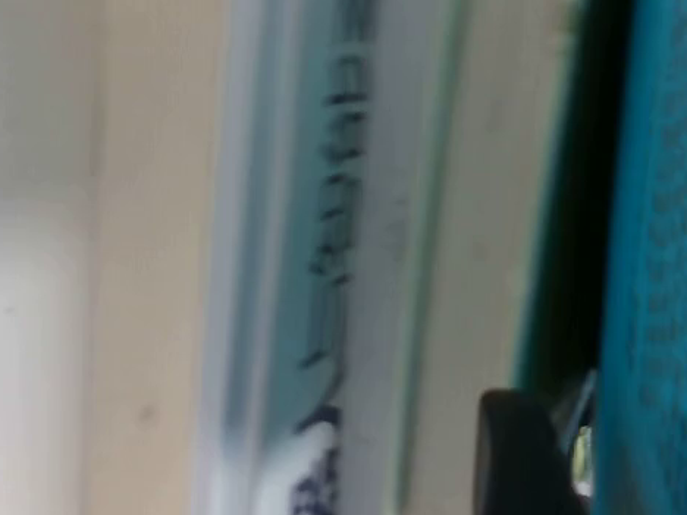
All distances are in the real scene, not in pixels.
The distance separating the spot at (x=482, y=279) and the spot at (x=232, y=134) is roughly 5 centimeters.
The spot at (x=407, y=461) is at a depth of 17 centimeters.
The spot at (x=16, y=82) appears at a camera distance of 15 centimeters.
